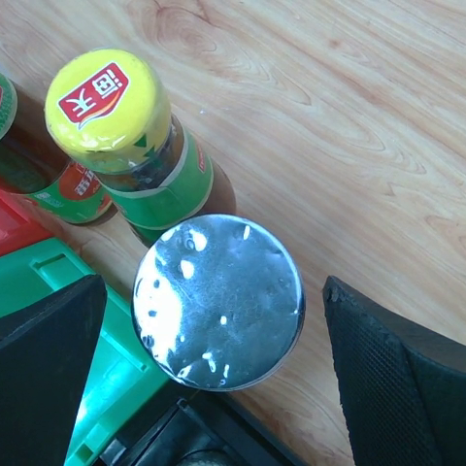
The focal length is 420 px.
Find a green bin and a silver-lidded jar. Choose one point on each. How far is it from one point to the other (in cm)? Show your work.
Green bin: at (2, 285), depth: about 24.4 cm
Silver-lidded jar: at (216, 285), depth: about 13.4 cm
Gap across the image: about 12.9 cm
Depth gap = 24.4 - 13.4 = 11.0 cm
Straight-line distance = sqrt(gap across the image^2 + depth gap^2) = sqrt(12.9^2 + 11.0^2) = 17.0 cm
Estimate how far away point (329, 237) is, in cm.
28.3
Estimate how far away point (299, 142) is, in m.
0.301
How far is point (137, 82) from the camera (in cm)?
10.9
